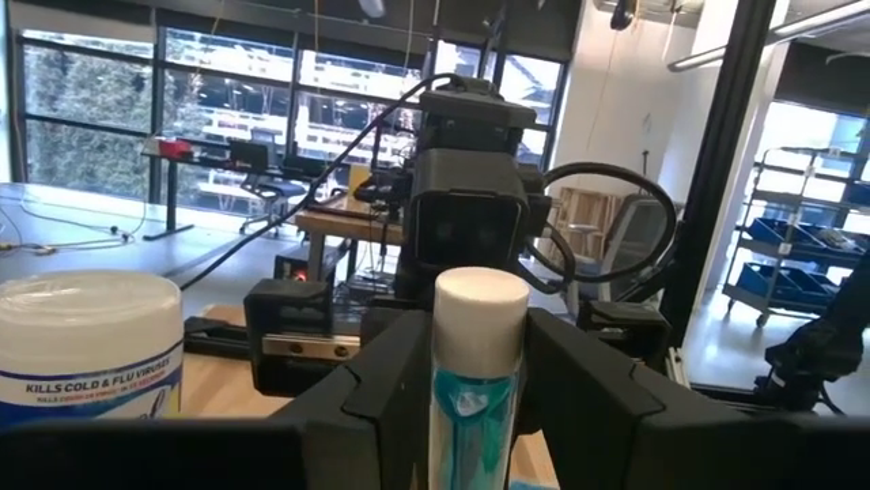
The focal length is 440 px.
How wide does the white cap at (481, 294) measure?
Just about 20 mm.
